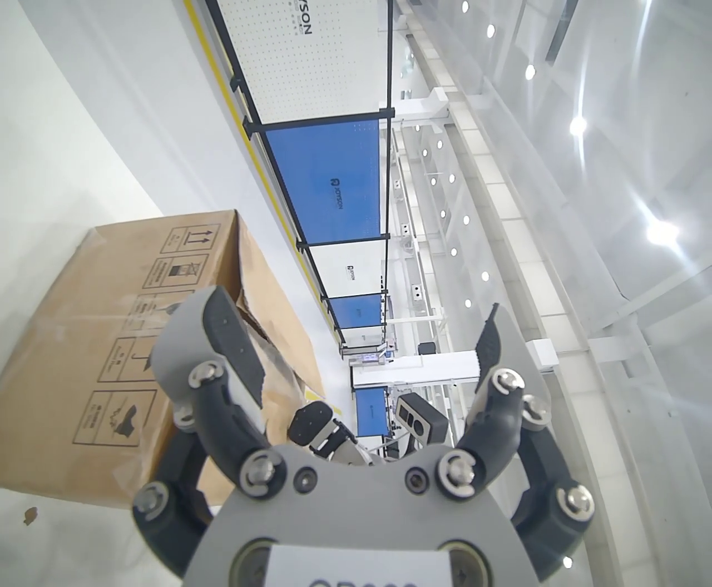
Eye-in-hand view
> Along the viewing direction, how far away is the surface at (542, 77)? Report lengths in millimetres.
Depth: 5502 millimetres.
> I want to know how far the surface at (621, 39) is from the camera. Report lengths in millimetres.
Close to 3641 millimetres.
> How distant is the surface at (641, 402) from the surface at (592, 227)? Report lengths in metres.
Around 3.444 metres, point to point.
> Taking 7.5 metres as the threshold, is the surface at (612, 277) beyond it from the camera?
no
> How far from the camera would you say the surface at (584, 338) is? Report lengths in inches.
That's 222.5 inches.
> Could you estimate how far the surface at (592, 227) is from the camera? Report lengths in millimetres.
5225 millimetres or so.
